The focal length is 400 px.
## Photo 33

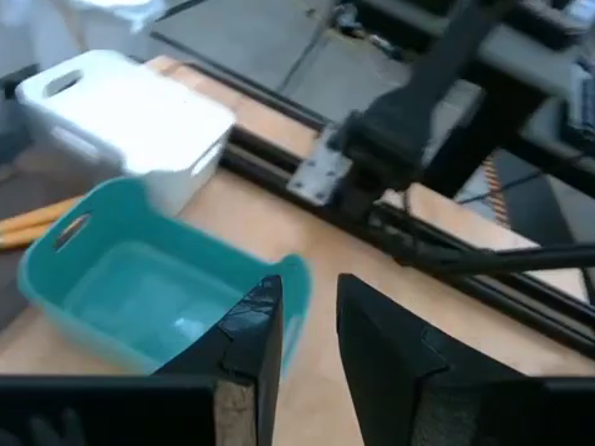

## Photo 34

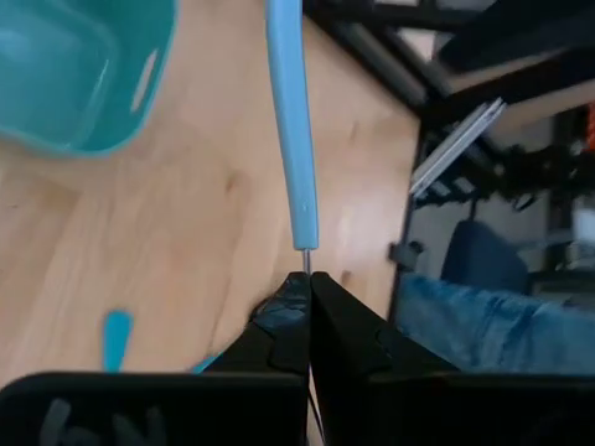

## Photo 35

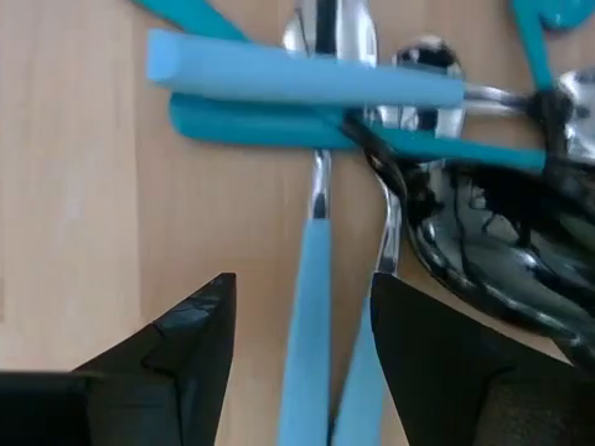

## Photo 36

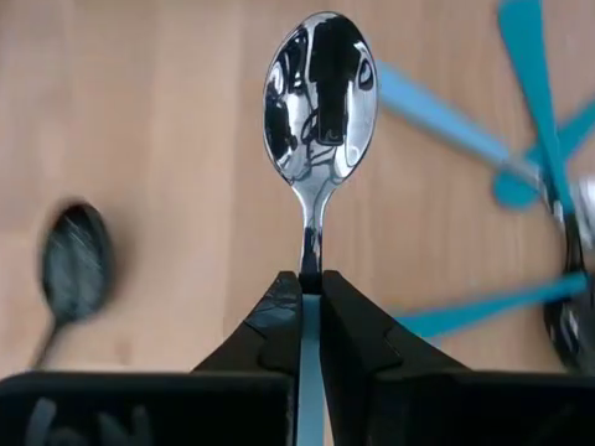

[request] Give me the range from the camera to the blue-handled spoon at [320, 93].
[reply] Approximately 9.7 centimeters.
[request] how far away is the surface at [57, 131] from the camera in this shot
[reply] Approximately 20.8 centimeters.
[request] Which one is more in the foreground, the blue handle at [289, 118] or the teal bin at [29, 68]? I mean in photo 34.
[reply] The blue handle.
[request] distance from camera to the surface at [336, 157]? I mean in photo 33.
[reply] Approximately 57.5 centimeters.
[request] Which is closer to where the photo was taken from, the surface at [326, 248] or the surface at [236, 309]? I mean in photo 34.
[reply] The surface at [236, 309].
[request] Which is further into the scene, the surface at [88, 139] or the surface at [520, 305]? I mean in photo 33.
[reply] The surface at [520, 305].
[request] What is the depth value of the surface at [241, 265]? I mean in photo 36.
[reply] Approximately 19.7 centimeters.
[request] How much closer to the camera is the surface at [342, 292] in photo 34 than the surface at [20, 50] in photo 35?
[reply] 3.3 centimeters.
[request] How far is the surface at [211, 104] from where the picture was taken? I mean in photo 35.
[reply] Approximately 11.6 centimeters.
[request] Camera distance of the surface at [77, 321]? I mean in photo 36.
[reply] Approximately 19.2 centimeters.
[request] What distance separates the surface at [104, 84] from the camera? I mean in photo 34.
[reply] Approximately 29.4 centimeters.
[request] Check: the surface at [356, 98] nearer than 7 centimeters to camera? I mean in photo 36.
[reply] No.
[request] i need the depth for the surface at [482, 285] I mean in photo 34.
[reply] Approximately 134.1 centimeters.
